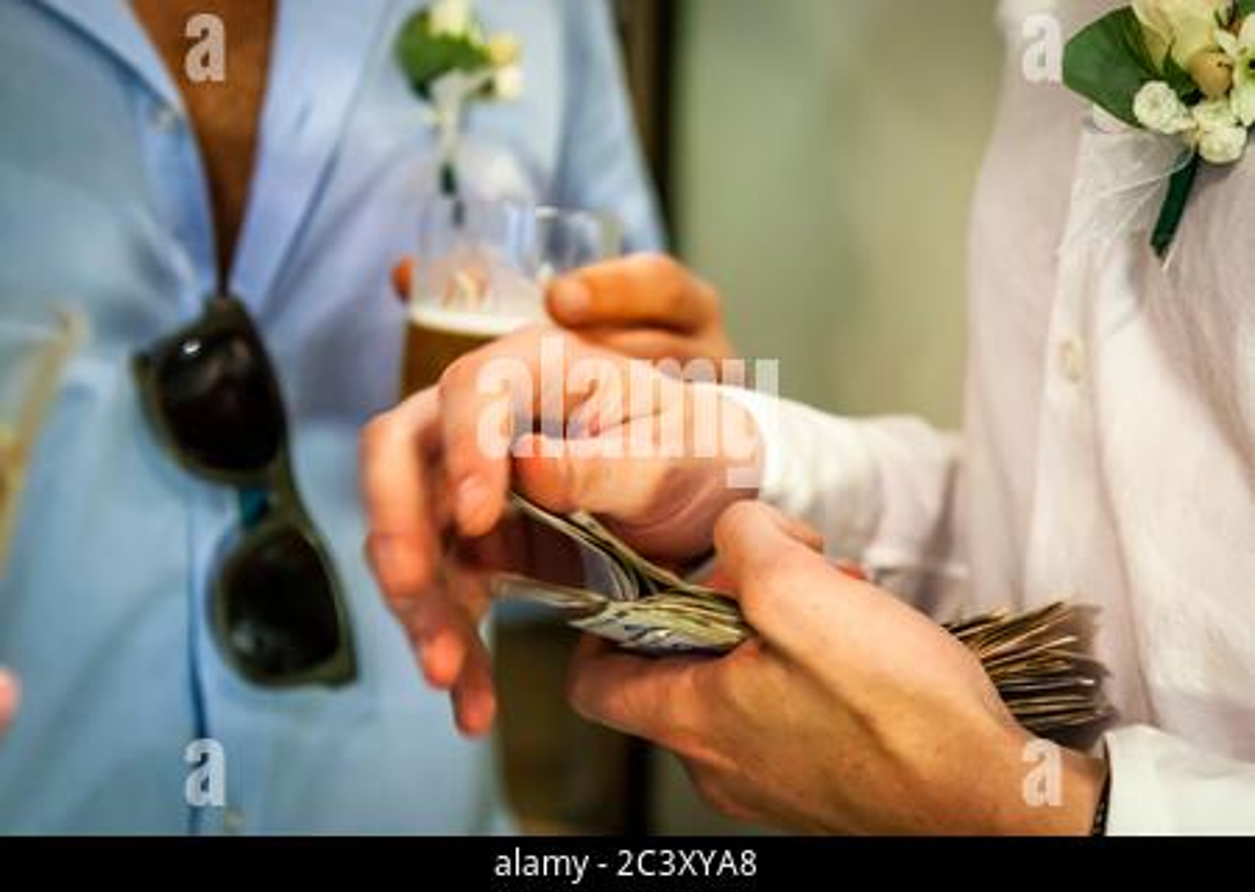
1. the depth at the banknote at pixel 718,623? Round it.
0.46 meters.
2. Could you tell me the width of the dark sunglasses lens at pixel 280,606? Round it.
0.05 meters.
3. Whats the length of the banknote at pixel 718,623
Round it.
0.16 meters.
